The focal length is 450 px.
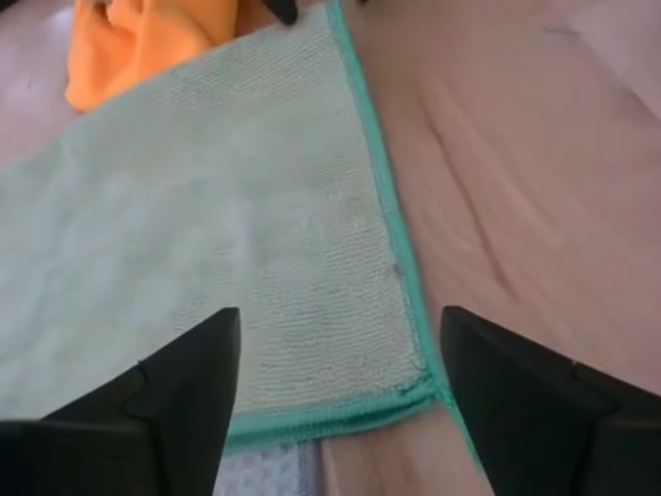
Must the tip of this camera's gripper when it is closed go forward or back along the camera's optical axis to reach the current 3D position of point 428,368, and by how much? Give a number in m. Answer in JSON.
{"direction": "forward", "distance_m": 0.038}

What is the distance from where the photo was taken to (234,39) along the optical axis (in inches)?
10.79

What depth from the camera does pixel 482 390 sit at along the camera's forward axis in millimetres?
88

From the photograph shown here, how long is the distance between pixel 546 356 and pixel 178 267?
0.17 metres

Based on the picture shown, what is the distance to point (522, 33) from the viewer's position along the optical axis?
0.648 ft

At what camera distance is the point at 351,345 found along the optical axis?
0.16m

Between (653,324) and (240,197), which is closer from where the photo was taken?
(653,324)

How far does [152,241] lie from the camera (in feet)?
0.71

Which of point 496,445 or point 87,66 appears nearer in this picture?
point 496,445

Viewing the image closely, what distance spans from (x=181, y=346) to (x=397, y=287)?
3.89 inches

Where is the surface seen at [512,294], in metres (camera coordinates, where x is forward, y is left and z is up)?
(0.150, -0.060, -0.015)

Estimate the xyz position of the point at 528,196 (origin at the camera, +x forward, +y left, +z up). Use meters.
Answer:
(0.163, -0.070, 0.018)

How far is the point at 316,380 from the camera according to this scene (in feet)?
0.52

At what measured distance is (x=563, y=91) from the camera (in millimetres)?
178

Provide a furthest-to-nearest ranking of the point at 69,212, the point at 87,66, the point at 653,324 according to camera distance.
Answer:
the point at 87,66 → the point at 69,212 → the point at 653,324

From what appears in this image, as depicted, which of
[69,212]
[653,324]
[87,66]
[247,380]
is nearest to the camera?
[653,324]

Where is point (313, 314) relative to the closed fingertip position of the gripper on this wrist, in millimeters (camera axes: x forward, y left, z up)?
(61, 10, -6)

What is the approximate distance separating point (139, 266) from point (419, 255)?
0.437 ft

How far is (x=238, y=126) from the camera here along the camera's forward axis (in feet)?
0.77

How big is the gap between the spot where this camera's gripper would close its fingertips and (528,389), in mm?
46

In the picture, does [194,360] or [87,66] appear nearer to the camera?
[194,360]

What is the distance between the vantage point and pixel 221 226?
0.21 m

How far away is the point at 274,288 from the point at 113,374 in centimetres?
8.1

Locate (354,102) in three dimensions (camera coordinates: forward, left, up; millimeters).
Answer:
(214, -11, 69)

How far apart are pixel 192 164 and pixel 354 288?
12.0cm

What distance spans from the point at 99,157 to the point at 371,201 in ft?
0.58

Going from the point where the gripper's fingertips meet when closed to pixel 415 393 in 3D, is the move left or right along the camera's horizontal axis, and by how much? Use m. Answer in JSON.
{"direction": "right", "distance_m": 0.024}
